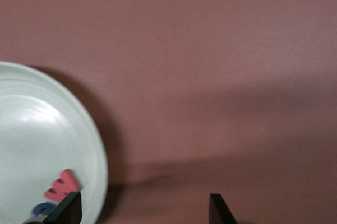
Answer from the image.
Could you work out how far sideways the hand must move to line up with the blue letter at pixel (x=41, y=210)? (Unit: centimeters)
11.3 cm to the left
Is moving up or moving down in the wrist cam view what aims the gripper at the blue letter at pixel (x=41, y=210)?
down
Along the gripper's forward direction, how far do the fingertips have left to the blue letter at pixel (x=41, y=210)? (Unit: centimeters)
5.8 cm
